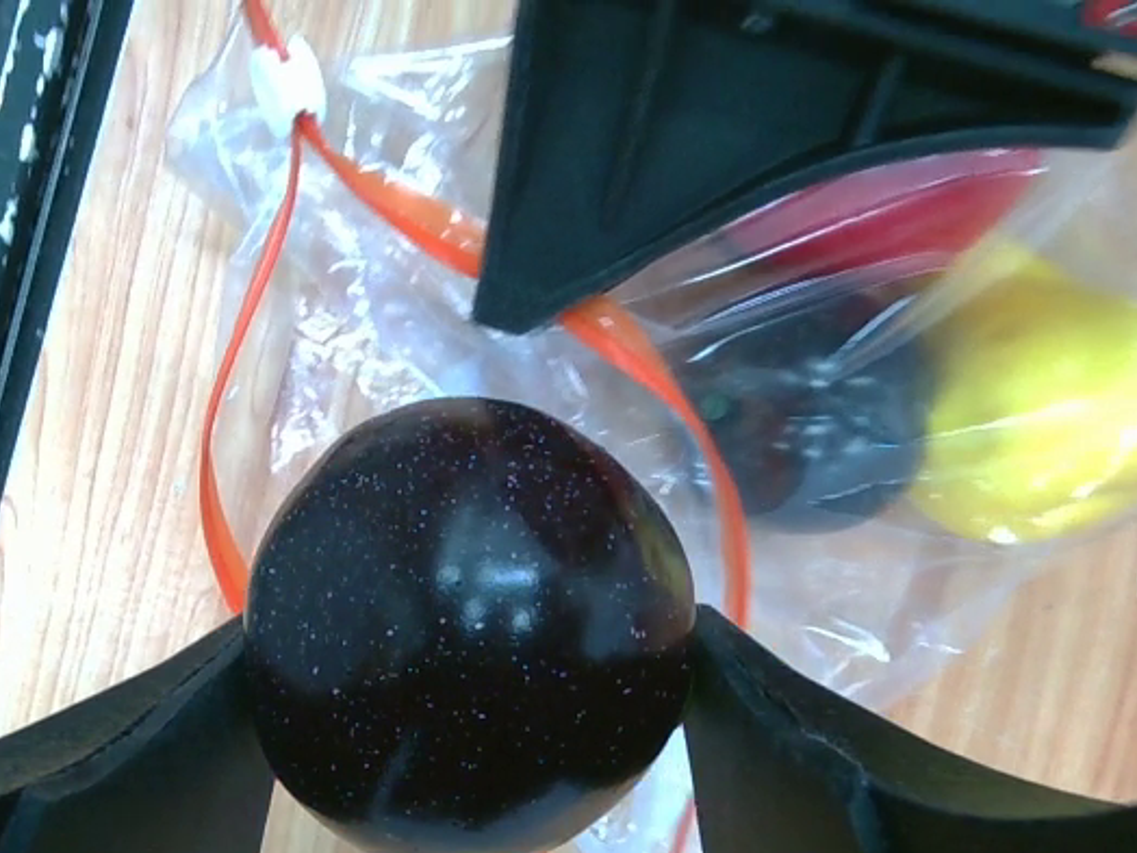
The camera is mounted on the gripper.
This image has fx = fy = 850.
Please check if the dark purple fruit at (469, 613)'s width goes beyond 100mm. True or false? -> False
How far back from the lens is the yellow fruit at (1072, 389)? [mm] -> ~205mm
